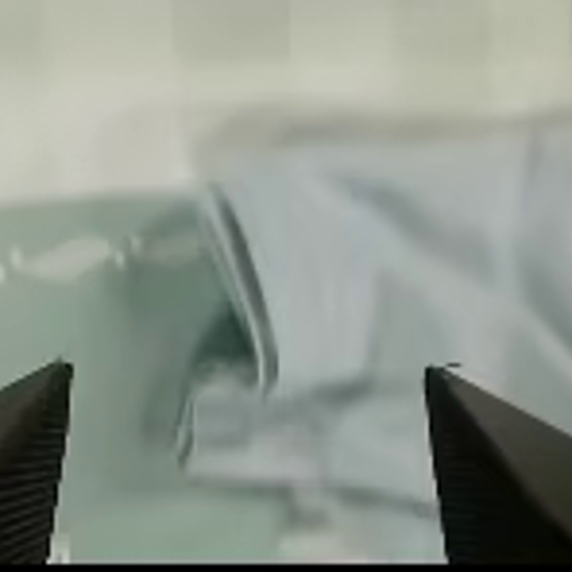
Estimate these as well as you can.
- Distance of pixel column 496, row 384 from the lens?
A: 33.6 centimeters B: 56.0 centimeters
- A
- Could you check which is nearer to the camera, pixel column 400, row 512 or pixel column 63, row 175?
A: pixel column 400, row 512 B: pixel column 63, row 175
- B
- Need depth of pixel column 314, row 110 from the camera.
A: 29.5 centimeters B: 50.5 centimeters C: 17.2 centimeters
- A
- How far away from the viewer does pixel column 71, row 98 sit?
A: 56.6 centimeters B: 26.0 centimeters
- B
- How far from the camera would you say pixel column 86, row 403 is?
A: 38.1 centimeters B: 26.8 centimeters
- B
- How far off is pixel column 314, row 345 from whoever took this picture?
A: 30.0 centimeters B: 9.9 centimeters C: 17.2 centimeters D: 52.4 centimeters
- A
